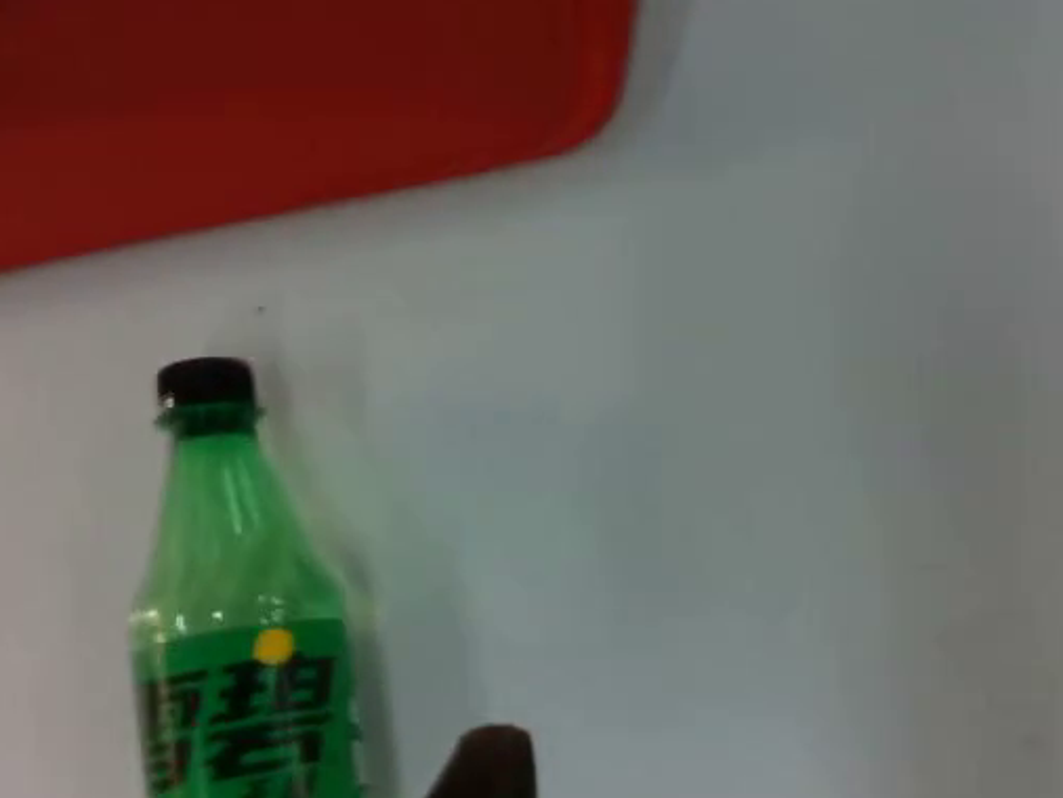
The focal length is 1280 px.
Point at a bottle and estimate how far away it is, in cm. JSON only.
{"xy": [242, 664], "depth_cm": 35.7}
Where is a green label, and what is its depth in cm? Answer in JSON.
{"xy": [246, 719], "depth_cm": 35.4}
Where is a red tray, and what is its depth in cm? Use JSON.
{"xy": [139, 78], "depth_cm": 46.5}
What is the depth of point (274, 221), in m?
0.448
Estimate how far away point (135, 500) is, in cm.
43.6
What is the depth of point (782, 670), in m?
0.388
